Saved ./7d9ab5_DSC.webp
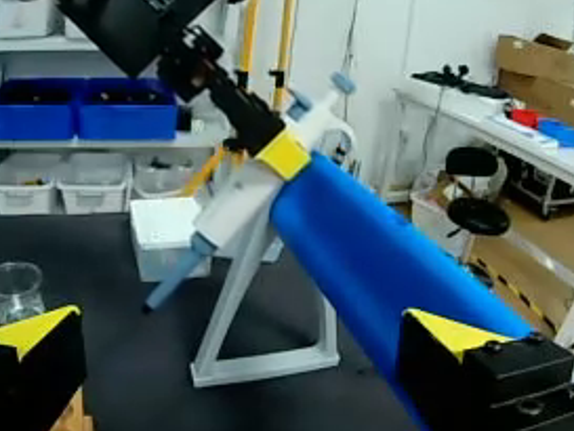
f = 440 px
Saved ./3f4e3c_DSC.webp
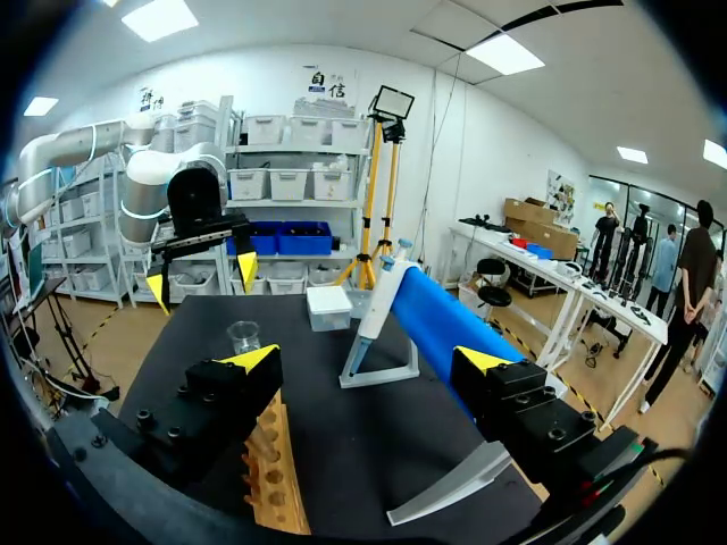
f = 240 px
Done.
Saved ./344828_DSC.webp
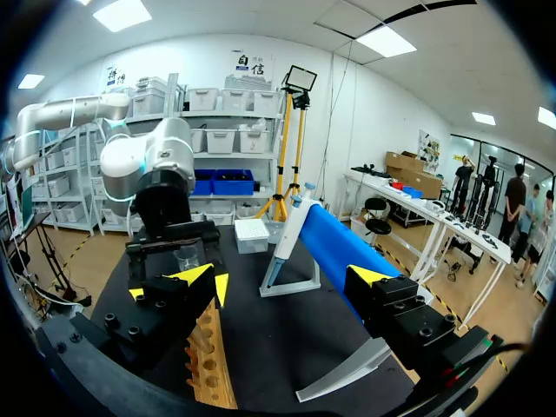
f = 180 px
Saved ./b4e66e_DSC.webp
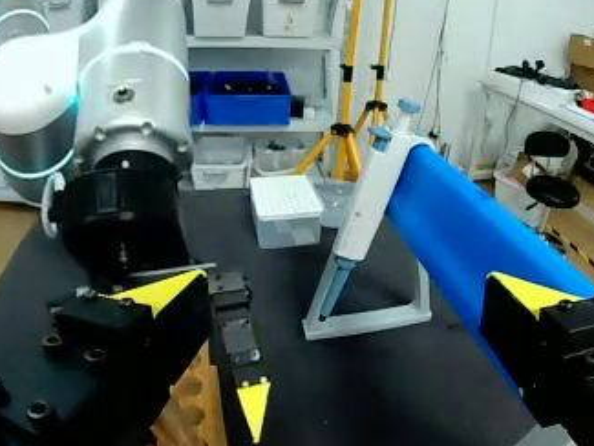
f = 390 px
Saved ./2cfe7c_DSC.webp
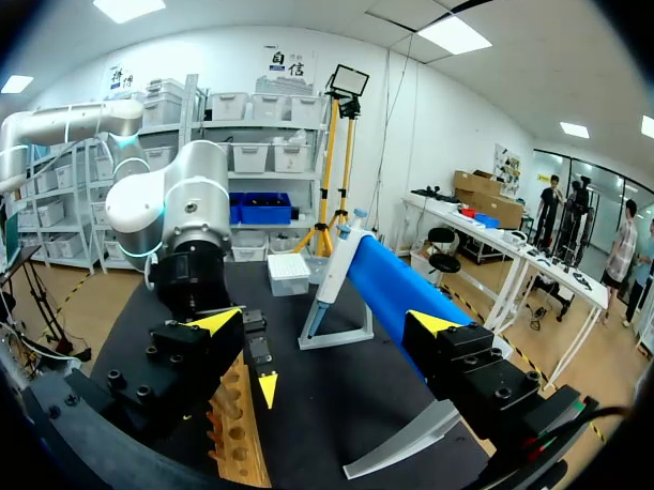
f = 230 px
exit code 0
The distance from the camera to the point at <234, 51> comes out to 1530 millimetres.
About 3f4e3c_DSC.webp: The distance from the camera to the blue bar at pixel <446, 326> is 219 millimetres.
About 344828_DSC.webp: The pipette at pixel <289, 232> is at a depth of 313 millimetres.
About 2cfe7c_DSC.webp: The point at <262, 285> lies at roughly 635 millimetres from the camera.
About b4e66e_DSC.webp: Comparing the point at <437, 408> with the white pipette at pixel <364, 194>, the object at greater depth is the point at <437, 408>.
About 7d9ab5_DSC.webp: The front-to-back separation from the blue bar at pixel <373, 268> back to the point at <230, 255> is 389 millimetres.
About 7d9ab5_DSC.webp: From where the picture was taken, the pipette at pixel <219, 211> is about 307 millimetres away.
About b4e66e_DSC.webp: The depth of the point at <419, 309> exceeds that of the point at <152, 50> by 208 millimetres.
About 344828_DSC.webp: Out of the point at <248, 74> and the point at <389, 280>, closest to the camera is the point at <389, 280>.
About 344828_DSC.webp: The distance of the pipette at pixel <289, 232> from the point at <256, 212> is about 1818 millimetres.
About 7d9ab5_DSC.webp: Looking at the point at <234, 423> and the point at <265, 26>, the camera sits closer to the point at <234, 423>.
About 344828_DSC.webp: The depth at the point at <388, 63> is 1834 millimetres.
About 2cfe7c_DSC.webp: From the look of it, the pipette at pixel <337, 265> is 314 millimetres from the camera.
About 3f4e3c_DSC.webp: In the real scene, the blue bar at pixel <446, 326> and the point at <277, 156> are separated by 2139 millimetres, point to point.
